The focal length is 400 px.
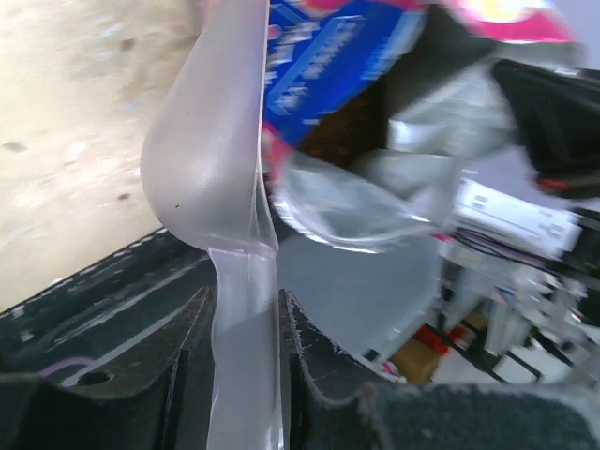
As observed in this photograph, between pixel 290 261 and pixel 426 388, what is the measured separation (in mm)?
593

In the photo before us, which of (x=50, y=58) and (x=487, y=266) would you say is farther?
(x=487, y=266)

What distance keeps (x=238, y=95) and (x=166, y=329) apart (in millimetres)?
82

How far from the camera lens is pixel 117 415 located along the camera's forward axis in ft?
0.14

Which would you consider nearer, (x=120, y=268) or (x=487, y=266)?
(x=120, y=268)

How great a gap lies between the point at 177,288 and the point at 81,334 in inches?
4.70

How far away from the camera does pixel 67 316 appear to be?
41.1cm

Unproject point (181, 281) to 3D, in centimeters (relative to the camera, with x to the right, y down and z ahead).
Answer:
(-14.9, 7.1, 49.4)

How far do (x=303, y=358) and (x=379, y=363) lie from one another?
896mm

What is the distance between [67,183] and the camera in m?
0.37

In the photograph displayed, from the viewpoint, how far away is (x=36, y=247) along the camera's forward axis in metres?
0.37

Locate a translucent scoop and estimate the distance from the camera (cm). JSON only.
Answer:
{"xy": [208, 141], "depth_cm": 13.9}

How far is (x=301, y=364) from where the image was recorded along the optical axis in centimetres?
8.2

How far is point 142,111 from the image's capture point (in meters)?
0.40

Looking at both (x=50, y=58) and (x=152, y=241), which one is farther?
(x=152, y=241)

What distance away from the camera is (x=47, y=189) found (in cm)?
36.2

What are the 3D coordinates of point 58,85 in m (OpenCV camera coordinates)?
(-0.215, -0.124, 0.342)

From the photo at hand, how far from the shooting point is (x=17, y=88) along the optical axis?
321mm
